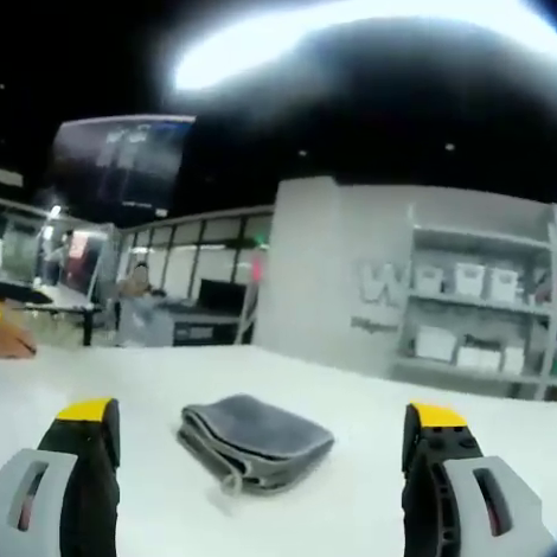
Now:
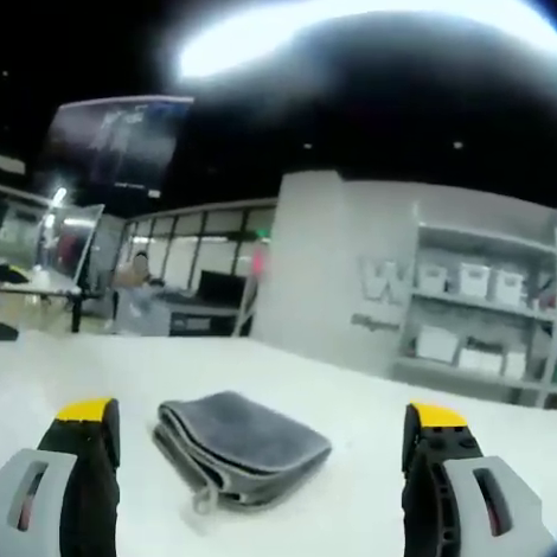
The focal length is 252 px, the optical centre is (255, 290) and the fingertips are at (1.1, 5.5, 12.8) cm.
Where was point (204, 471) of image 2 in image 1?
[227, 460]
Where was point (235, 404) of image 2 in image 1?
[248, 405]
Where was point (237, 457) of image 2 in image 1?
[255, 447]
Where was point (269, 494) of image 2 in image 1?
[284, 478]
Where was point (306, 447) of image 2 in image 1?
[312, 438]
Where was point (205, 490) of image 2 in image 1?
[229, 477]
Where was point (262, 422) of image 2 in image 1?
[273, 418]
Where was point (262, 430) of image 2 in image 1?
[274, 425]
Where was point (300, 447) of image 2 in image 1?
[307, 438]
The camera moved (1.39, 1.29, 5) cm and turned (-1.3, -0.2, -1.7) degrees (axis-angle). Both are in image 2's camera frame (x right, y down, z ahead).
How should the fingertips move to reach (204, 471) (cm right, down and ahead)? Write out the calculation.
Same point in image 1: (227, 460)
Lens distortion: too large to triangulate
Depth ≈ 20.4 cm
Right of the camera ≈ -5.2 cm
Down from the camera ≈ 18.4 cm
Offset = (right, down, depth) − fingertips = (-5.2, 18.4, 20.4) − (1.1, 5.5, 12.8) = (-6.3, 12.9, 7.6) cm
Would the fingertips close on that exact spot? no
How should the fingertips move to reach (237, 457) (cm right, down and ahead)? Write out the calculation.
Same point in image 1: (255, 447)
Lens distortion: too large to triangulate
Depth ≈ 21.4 cm
Right of the camera ≈ -1.9 cm
Down from the camera ≈ 16.9 cm
Offset = (right, down, depth) − fingertips = (-1.9, 16.9, 21.4) − (1.1, 5.5, 12.8) = (-3.0, 11.4, 8.6) cm
Would the fingertips close on that exact spot? no
